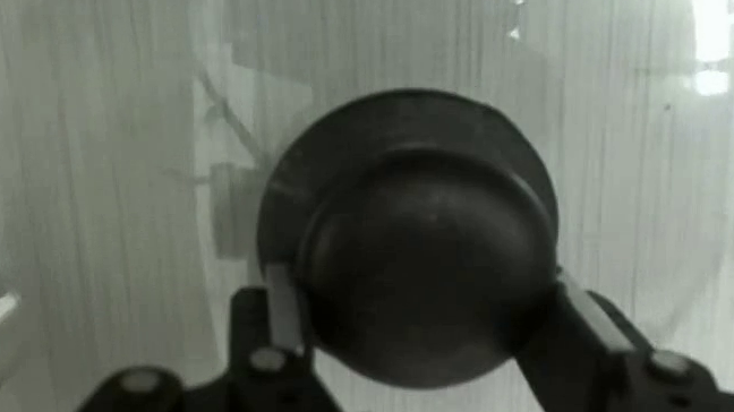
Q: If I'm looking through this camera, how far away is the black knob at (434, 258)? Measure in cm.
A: around 15.2 centimeters
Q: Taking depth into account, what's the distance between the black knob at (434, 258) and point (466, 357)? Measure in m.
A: around 0.021 meters
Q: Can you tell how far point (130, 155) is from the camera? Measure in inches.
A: around 7.9 inches
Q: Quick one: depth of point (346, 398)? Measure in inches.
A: around 8.6 inches
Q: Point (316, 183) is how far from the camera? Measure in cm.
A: around 15.9 centimeters
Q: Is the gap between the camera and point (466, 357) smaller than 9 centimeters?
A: no
